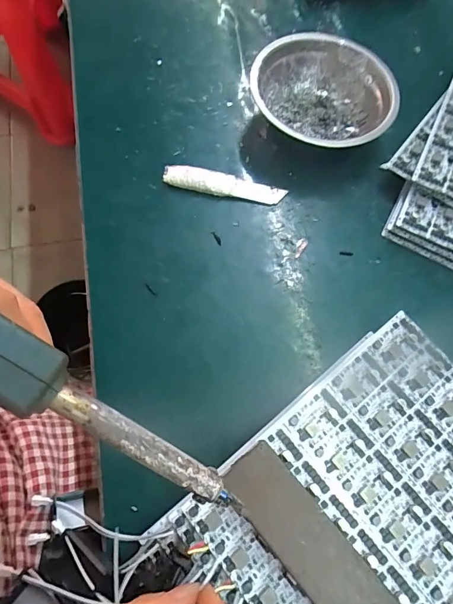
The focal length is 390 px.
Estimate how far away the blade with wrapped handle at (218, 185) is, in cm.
34.0
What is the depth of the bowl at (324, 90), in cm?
36.1
